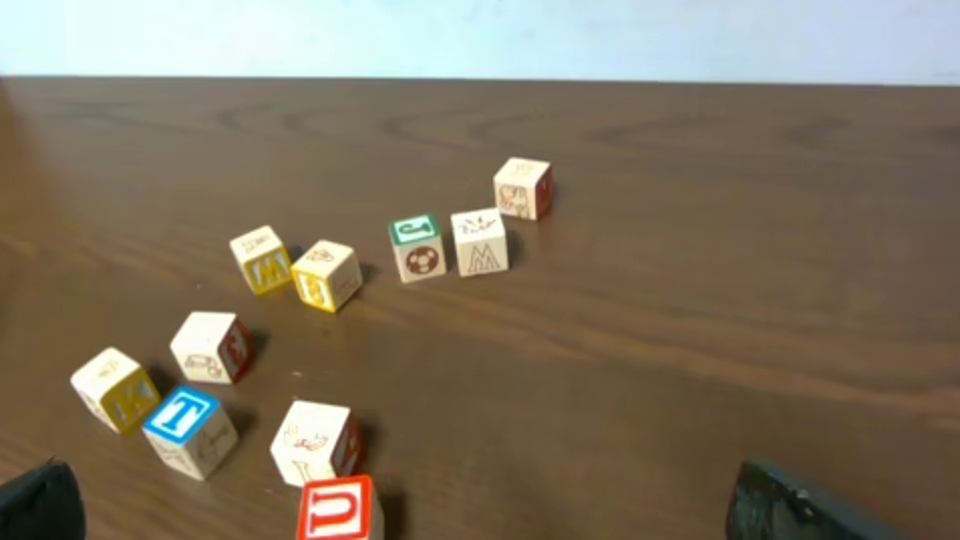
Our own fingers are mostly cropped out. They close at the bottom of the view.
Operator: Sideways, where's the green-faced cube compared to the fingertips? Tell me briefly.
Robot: Just about 11 mm to the right.
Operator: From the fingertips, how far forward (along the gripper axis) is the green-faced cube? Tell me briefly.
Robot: 308 mm along the approach axis.
